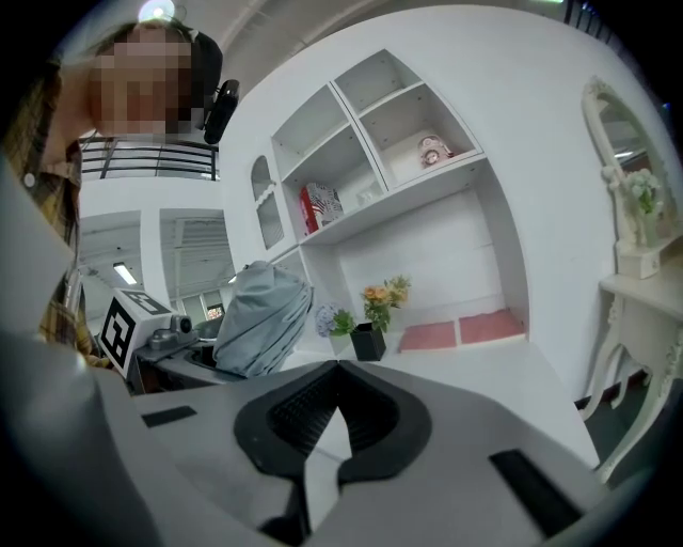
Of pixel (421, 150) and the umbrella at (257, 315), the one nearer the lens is the umbrella at (257, 315).
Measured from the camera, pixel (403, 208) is 56 centimeters away.
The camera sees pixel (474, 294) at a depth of 52 centimeters.
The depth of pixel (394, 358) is 50 centimeters.
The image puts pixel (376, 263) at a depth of 74 centimeters.
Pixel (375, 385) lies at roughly 8 centimeters from the camera.
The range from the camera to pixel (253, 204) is 79 centimeters.
